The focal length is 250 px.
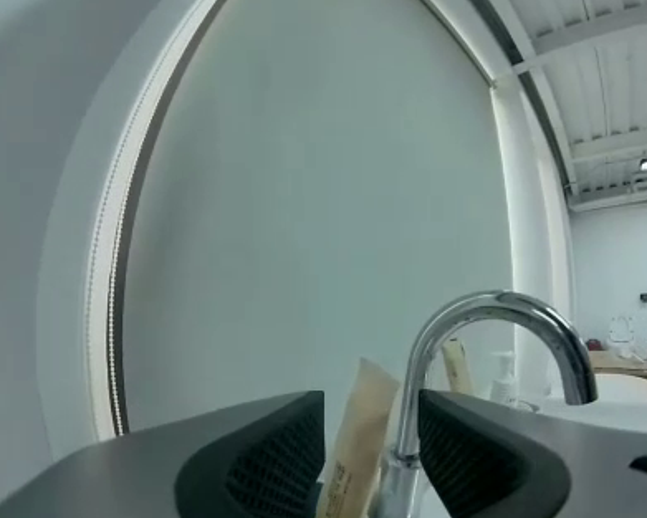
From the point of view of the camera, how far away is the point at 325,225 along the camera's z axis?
444 millimetres

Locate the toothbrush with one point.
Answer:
[353,452]

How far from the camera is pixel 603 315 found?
2.434 metres

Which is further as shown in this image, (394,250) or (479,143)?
(479,143)

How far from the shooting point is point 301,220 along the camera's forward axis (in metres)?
0.418

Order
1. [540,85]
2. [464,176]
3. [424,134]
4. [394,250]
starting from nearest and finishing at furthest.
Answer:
[394,250] → [424,134] → [464,176] → [540,85]

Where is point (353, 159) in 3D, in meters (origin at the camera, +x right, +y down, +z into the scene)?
(0.057, -0.208, 0.504)

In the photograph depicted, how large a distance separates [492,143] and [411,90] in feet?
2.764

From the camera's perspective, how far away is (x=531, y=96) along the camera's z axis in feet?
5.151

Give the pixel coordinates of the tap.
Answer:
[416,378]

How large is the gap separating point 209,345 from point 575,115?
344.2 cm

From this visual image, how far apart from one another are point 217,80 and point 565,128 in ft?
11.194

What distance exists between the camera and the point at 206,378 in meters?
0.302

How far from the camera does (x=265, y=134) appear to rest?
398mm

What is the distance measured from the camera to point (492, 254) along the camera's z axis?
3.059ft

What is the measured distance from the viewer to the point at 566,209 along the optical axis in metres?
2.914

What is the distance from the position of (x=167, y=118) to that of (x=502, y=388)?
2.287 feet

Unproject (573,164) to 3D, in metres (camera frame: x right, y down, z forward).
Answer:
(3.097, -1.299, 2.116)
